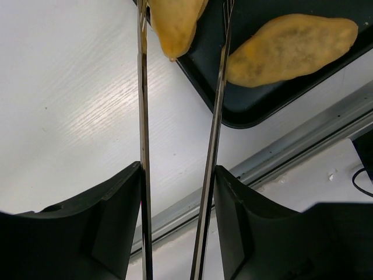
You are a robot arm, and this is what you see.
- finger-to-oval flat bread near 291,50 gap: 172 mm
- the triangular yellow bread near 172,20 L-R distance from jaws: left 8 mm
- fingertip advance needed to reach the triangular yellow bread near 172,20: 133 mm
